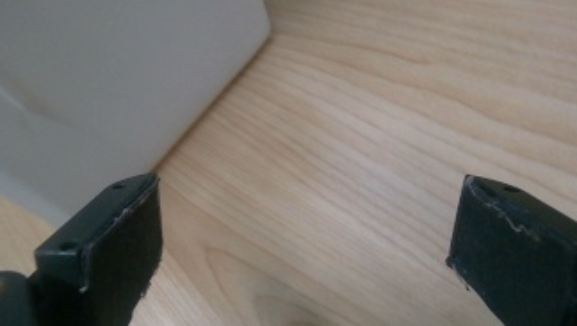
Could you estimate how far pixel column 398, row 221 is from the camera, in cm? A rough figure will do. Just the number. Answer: 14
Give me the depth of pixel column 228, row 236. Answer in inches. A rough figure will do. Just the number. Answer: 6
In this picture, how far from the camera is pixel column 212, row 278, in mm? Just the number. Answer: 145
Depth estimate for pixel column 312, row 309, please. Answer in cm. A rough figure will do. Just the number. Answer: 13
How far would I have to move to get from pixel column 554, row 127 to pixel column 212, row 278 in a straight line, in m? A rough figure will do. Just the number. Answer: 0.14
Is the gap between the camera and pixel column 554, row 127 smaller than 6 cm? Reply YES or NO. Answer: NO.
